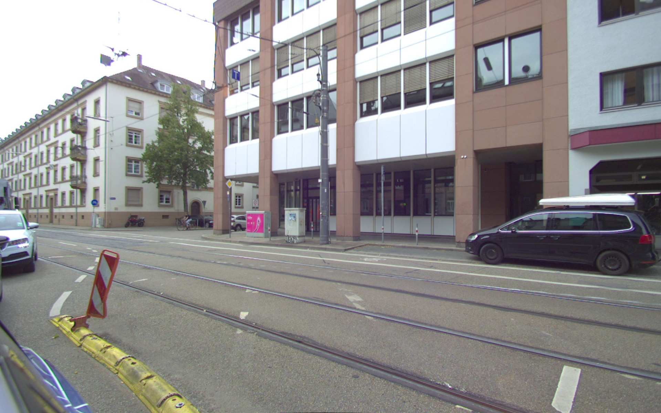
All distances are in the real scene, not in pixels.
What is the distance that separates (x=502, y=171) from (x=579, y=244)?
25.4 ft

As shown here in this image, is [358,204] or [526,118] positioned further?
[358,204]

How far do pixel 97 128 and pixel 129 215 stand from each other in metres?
9.97

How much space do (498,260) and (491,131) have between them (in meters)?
5.03

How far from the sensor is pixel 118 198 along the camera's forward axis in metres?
36.4

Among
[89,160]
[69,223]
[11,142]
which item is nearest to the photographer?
[89,160]

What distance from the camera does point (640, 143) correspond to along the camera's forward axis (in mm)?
10376

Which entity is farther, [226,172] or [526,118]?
[226,172]

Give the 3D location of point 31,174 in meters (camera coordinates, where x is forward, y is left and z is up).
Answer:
(55.31, 47.28, 4.81)

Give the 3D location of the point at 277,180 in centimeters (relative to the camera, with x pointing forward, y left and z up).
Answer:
(2097, 292, 149)

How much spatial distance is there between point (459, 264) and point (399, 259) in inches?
81.8

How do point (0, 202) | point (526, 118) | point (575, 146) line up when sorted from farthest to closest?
1. point (0, 202)
2. point (526, 118)
3. point (575, 146)

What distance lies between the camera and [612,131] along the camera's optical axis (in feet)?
34.0

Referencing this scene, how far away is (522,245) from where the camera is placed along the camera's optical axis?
393 inches

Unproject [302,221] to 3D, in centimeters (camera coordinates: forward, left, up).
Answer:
(1668, 113, -75)

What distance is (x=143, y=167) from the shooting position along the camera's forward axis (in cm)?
3838

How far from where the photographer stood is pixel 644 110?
10.3 metres

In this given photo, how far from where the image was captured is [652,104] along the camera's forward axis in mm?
10184

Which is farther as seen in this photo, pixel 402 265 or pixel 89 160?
pixel 89 160

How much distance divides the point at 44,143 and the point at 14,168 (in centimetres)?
2031

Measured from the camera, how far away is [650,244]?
8.44 m

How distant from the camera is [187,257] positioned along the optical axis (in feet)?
38.7

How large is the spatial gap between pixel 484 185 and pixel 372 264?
9.45 metres
